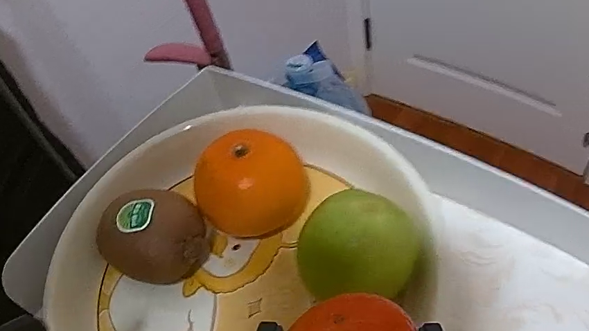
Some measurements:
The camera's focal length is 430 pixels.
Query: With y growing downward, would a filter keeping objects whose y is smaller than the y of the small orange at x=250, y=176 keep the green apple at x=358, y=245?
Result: no
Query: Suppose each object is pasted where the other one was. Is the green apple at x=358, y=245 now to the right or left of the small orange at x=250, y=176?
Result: left
